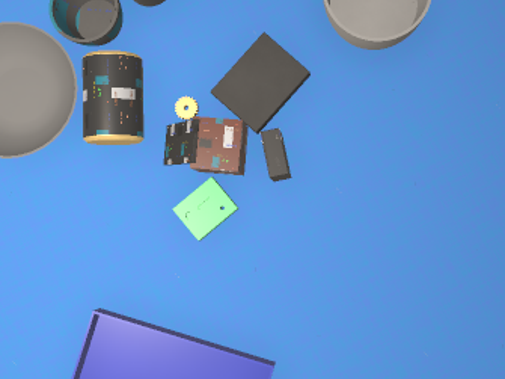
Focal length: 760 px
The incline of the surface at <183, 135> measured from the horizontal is 60°.
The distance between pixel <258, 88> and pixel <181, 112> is 10.6 cm.
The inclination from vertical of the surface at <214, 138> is 90°.
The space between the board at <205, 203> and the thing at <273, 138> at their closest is 5.7 cm.
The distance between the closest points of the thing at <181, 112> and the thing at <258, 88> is 2.2 cm.
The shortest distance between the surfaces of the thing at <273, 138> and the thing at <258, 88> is 1.1 cm.
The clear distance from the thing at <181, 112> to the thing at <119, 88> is 4.0 cm.
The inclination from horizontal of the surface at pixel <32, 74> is 1°.
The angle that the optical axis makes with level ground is 84°.
